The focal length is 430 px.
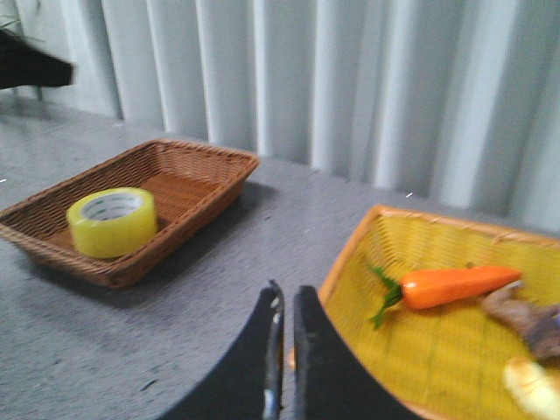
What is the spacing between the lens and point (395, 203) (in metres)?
0.72

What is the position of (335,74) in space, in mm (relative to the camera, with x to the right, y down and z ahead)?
(90, -219, 745)

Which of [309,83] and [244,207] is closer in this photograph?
[244,207]

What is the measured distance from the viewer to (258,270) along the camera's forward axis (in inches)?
22.17

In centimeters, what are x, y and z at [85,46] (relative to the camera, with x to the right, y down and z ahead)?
(-47.9, -37.3, 104.5)

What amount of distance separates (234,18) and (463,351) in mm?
678

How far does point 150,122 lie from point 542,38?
833mm

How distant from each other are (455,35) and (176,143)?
1.600 ft

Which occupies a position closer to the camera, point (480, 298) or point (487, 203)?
point (480, 298)

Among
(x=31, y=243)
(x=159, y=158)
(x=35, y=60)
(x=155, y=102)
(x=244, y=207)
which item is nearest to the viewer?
(x=35, y=60)

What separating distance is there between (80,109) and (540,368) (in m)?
1.21

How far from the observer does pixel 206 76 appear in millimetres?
873

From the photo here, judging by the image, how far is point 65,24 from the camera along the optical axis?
104.9 cm

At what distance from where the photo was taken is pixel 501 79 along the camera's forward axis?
60.6 cm

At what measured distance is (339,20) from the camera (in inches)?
27.54

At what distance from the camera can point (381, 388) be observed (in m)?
0.07

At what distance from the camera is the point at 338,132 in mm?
799

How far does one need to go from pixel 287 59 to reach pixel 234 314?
1.623 feet

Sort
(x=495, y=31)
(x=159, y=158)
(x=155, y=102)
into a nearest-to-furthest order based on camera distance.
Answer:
(x=495, y=31), (x=159, y=158), (x=155, y=102)

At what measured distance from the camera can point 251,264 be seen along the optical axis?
1.884ft

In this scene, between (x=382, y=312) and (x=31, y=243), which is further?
(x=31, y=243)

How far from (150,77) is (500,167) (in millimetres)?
763

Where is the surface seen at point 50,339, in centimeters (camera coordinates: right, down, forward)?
(-25.3, 15.1, 46.8)
